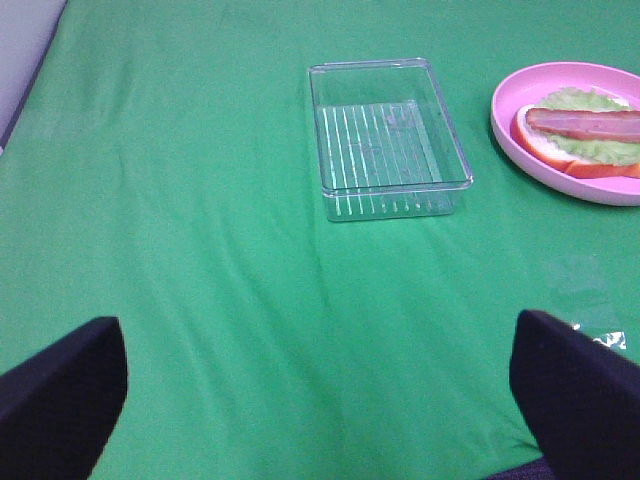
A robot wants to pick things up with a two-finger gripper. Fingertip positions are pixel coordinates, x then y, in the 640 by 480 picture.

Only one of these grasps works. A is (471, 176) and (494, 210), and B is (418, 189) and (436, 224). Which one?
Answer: B

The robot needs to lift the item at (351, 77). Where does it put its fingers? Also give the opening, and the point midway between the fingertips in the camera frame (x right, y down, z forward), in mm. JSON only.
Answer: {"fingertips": [[418, 135], [459, 131]], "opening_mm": 43, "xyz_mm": [126, -88, 514]}

